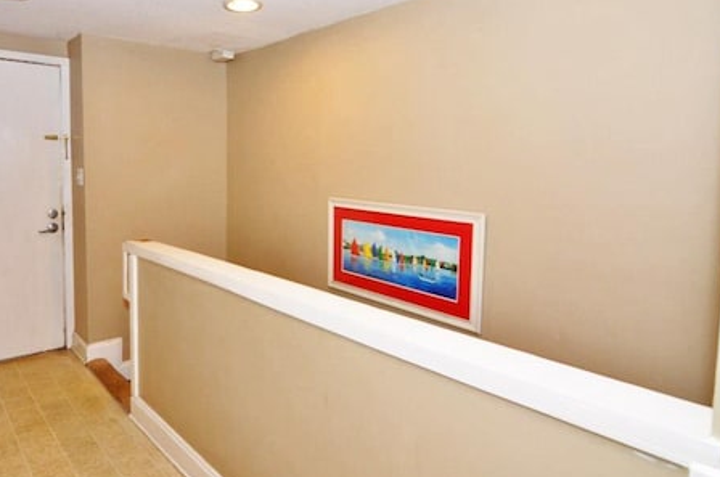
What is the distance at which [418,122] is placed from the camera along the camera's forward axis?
245 cm

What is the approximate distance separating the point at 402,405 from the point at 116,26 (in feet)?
9.01

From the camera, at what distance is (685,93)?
5.50ft

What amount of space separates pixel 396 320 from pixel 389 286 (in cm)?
130

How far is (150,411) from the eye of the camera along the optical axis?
97.9 inches

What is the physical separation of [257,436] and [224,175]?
7.85 ft

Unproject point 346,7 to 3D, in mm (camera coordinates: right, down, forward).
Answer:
(-74, -1205, 2517)

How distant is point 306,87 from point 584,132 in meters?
1.71

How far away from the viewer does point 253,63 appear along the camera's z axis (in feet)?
11.2

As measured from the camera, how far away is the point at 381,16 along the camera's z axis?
2544mm

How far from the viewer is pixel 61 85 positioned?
3.13 m

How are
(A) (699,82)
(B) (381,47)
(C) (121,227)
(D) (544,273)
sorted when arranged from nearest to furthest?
1. (A) (699,82)
2. (D) (544,273)
3. (B) (381,47)
4. (C) (121,227)

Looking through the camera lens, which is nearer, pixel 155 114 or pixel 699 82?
pixel 699 82

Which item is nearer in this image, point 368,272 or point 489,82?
point 489,82

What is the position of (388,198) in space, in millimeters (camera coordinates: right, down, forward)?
(138, -216, 2639)

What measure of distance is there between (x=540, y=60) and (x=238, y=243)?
2.49m

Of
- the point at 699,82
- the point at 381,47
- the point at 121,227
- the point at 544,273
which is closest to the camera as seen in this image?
the point at 699,82

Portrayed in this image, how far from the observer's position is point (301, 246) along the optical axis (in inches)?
126

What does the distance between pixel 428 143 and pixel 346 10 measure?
2.84ft

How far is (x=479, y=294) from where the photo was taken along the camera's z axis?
2.28 metres

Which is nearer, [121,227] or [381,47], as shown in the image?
[381,47]

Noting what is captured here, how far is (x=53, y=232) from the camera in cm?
324

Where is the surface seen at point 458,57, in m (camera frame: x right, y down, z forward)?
(0.43, -0.82, 2.24)
